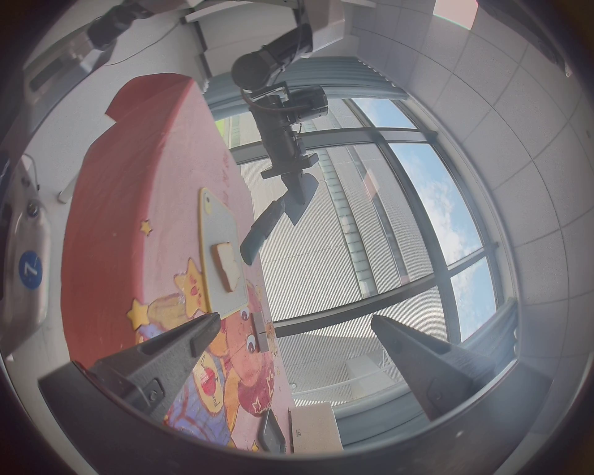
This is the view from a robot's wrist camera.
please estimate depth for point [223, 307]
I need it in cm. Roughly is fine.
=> 27
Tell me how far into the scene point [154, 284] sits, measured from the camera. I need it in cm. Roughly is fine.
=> 14
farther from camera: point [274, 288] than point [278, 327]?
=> yes
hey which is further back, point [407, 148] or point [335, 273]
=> point [407, 148]
